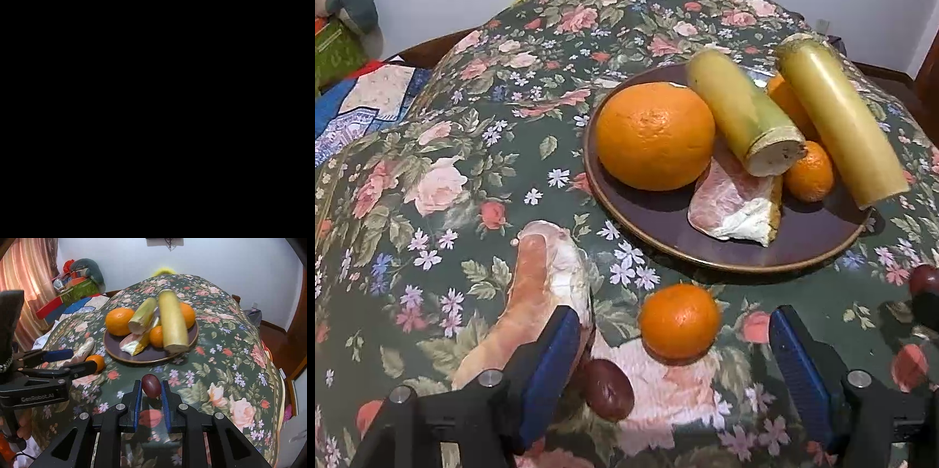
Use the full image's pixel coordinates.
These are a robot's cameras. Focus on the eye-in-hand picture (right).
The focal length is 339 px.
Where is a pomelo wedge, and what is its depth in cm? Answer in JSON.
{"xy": [732, 204], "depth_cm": 17.7}
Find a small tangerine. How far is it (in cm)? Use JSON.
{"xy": [680, 323], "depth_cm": 12.5}
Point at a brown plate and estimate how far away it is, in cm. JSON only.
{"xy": [729, 253], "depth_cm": 16.7}
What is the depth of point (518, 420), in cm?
6.3
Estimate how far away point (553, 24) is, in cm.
41.8
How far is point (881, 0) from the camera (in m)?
1.29
